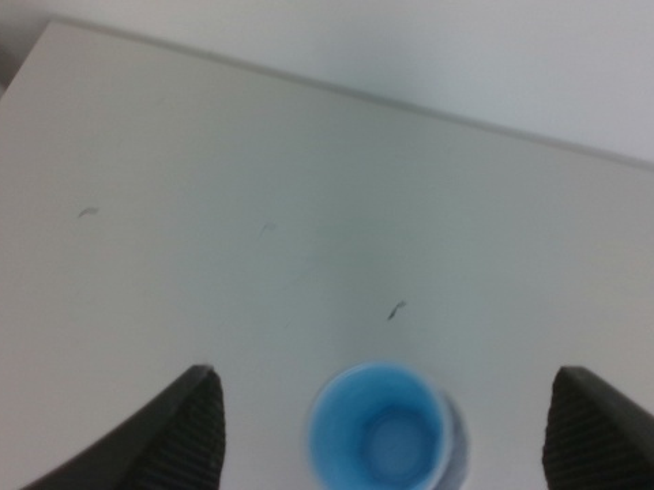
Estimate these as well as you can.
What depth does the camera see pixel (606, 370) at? 33.7 cm
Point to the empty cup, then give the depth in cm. (380, 438), 35.4 cm
